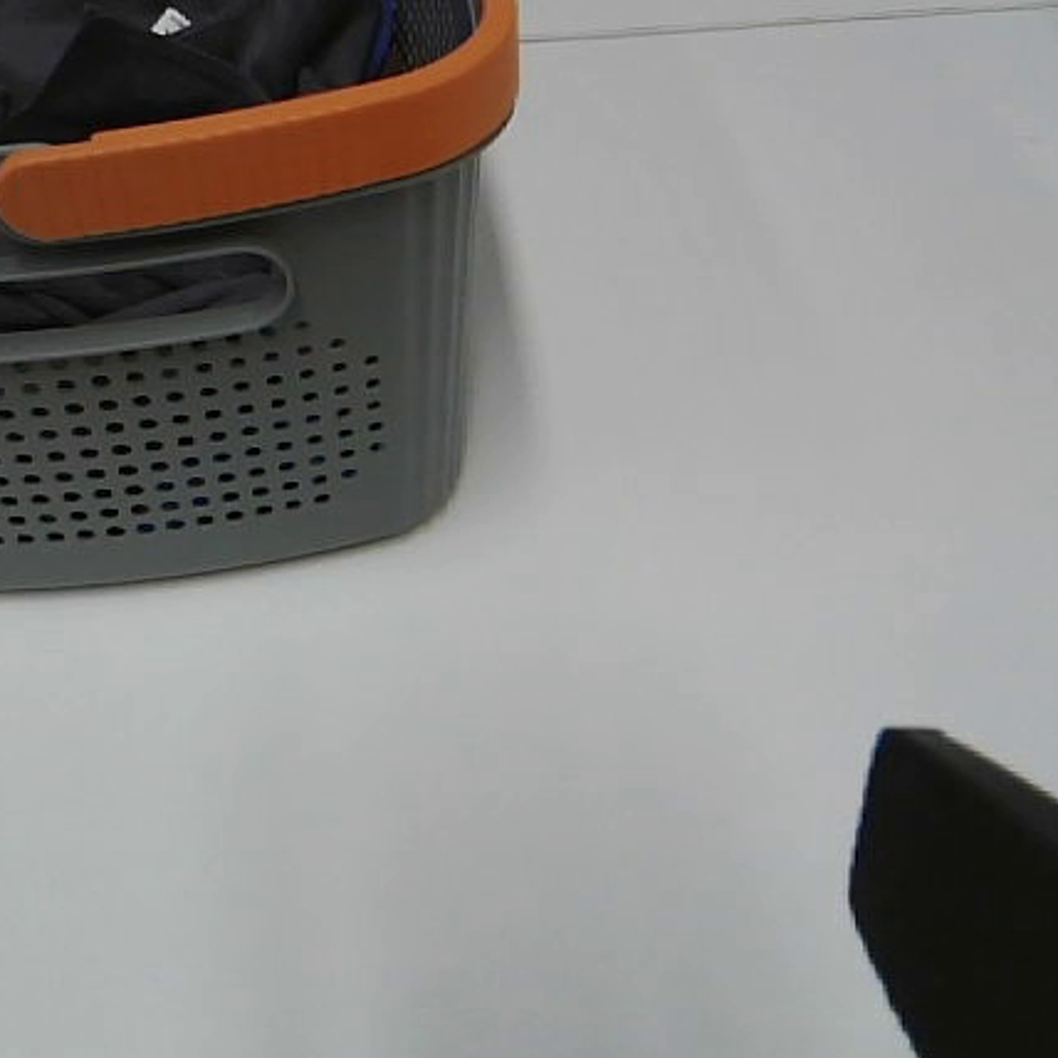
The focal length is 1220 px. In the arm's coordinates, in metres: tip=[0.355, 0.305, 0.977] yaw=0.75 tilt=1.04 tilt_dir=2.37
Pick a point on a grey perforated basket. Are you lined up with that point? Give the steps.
Grey perforated basket: at (161, 456)
Where the gripper would land, going straight down: below the picture
Gap right in the picture ≈ -0.077 m
Gap up in the picture ≈ 0.205 m
Picture right, in the arm's axes = (cos(yaw), sin(yaw)) = (cos(0.75), sin(0.75)) = (0.732, 0.682)
Picture up, in the arm's axes = (-sin(yaw), cos(yaw)) = (-0.682, 0.732)
Move = gap right · picture right + gap up · picture up = -0.077 · (0.732, 0.682) + 0.205 · (-0.682, 0.732) = (-0.196, 0.098) m
New position = tip + move = (0.355, 0.305) + (-0.196, 0.098) = (0.159, 0.403) m
Distance to move = √((-0.196)² + 0.098²) = 0.219 m
Lined up (within 0.02 m)? 0.219 ≥ 0.02, so no
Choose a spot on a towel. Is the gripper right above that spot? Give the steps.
Towel: at (87, 72)
Where the gripper would land, going straight down: below the picture
Gap right in the picture ≈ -0.124 m
Gap up in the picture ≈ 0.392 m
Picture right, in the arm's axes = (cos(yaw), sin(yaw)) = (cos(0.75), sin(0.75)) = (0.732, 0.682)
Picture up, in the arm's axes = (-sin(yaw), cos(yaw)) = (-0.682, 0.732)
Move = gap right · picture right + gap up · picture up = -0.124 · (0.732, 0.682) + 0.392 · (-0.682, 0.732) = (-0.358, 0.202) m
New position = tip + move = (0.355, 0.305) + (-0.358, 0.202) = (-0.003, 0.507) m
Distance to move = √((-0.358)² + 0.202²) = 0.411 m
Lined up (within 0.02 m)? 0.411 ≥ 0.02, so no
